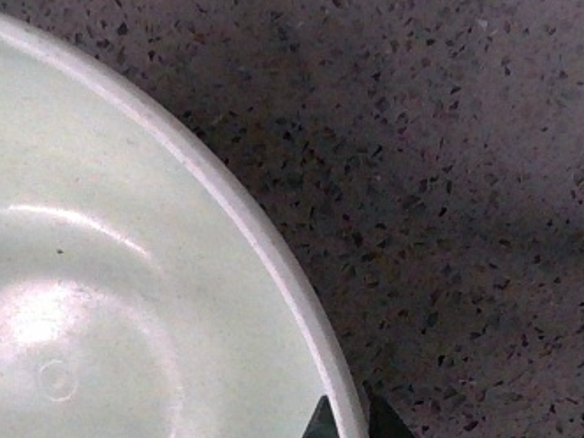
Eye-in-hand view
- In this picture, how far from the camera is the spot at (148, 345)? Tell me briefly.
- 0.133 m or so.
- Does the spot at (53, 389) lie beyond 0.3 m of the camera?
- No.
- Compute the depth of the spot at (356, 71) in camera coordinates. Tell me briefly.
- Its depth is about 0.151 m.
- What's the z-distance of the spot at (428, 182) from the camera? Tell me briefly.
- 0.146 m from the camera.
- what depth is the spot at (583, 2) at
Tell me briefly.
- Somewhere near 0.145 m.
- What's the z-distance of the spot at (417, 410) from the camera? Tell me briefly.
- Around 0.141 m.
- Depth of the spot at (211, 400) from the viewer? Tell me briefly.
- The camera is 0.128 m from the spot at (211, 400).
